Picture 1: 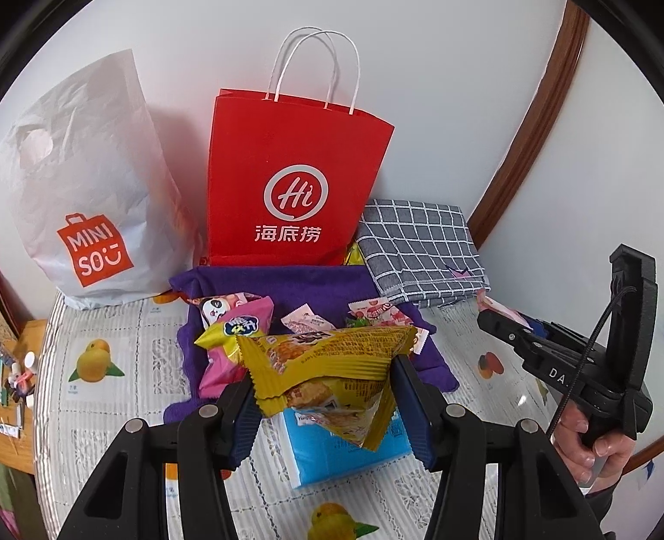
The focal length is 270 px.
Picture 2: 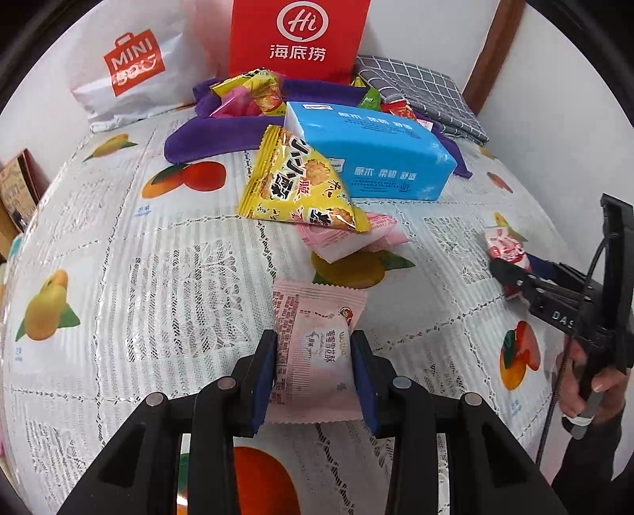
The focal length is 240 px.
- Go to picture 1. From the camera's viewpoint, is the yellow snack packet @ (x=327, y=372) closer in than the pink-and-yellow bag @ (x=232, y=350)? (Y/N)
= Y
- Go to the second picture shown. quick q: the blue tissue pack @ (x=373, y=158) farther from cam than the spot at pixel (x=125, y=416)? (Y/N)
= Y
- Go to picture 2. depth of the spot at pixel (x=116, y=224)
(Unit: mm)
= 150
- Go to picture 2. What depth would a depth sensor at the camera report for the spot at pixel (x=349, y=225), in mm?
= 143
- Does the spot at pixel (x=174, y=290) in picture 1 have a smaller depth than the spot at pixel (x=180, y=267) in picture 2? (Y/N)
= N
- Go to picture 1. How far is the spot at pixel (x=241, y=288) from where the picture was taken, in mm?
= 373
